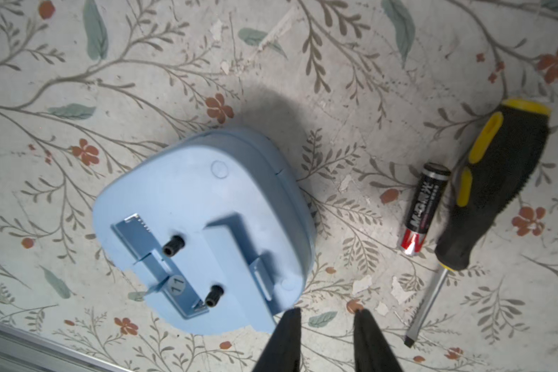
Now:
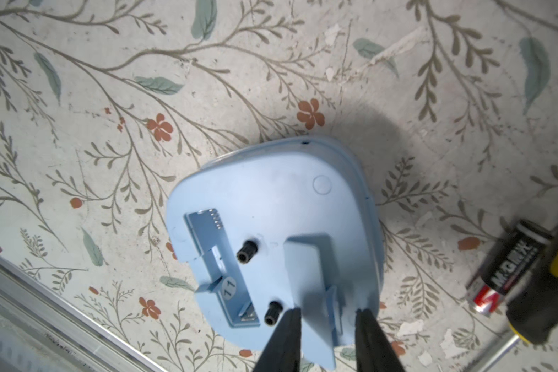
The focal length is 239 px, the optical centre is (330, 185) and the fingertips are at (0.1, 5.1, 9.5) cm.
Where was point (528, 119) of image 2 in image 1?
[408, 71]
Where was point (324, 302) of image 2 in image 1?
[251, 275]
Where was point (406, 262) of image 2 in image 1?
[341, 226]
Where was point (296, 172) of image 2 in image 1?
[194, 164]
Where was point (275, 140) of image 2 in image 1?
[184, 140]
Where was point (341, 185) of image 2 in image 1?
[235, 166]
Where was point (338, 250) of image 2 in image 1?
[251, 225]
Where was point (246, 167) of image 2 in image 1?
[150, 169]
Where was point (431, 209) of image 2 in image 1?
[349, 172]
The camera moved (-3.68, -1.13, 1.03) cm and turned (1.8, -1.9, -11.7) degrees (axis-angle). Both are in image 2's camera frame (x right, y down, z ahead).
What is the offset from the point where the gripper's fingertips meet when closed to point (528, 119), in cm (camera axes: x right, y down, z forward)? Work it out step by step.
Same point in image 1: (408, 71)
Lens distortion: small
With the camera's turn undone = (408, 71) rotated by (-1.8, 1.9, 11.7) degrees = (437, 97)
Disparity in x = 437 − 528 = -91 px
Pixels from centre = 437 − 330 = 107 px
Depth = (focal length × move right − pixels from centre × move ahead) ÷ disparity = (239 × (-3.68) − 107 × 1.03) ÷ (-91) = (-879.52 − 110.21) ÷ (-91) = -989.73 ÷ (-91) = 10.9 cm
Right of the camera ≈ 9.1 cm
Down from the camera ≈ -2.8 cm
From the fingertips = (right, down, depth) − fingertips = (9.1, -2.8, 10.9) − (0.1, 5.1, 9.5) = (9.0, -7.9, 1.4) cm
If I closed now, would that point be between the fingertips? no
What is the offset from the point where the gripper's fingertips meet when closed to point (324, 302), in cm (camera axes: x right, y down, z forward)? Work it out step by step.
Same point in image 1: (251, 275)
Lens distortion: small
With the camera's turn undone = (251, 275) rotated by (-1.8, 1.9, 11.7) degrees = (242, 265)
Disparity in x = 242 − 324 = -82 px
Pixels from centre = 242 − 330 = -88 px
Depth = (focal length × move right − pixels from centre × move ahead) ÷ disparity = (239 × (-3.68) − (-88) × 1.03) ÷ (-82) = (-879.52 − (-90.64)) ÷ (-82) = -788.88 ÷ (-82) = 9.6 cm
Right of the camera ≈ -0.2 cm
Down from the camera ≈ 4.4 cm
From the fingertips = (right, down, depth) − fingertips = (-0.2, 4.4, 9.6) − (0.1, 5.1, 9.5) = (-0.3, -0.7, 0.1) cm
If I closed now, would that point be between the fingertips? yes
